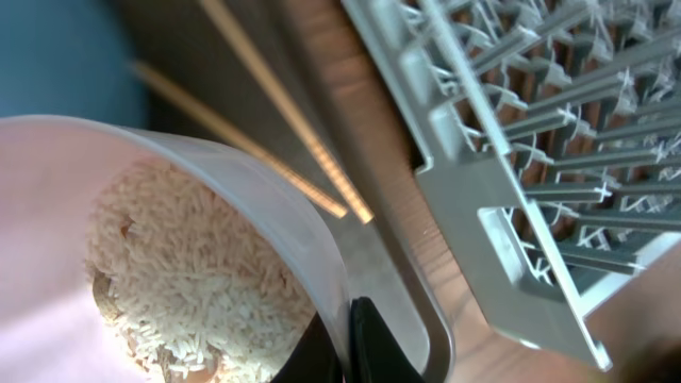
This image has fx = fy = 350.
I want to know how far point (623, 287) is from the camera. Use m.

Roughly 0.326 m from the viewpoint.

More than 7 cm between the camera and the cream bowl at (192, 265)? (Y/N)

Y

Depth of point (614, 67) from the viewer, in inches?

Approximately 12.1 in.

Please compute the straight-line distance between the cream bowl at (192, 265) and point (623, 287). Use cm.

38.6 cm or so.

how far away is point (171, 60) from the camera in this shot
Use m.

It's 0.238 m away.

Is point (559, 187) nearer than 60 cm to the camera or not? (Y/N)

Y

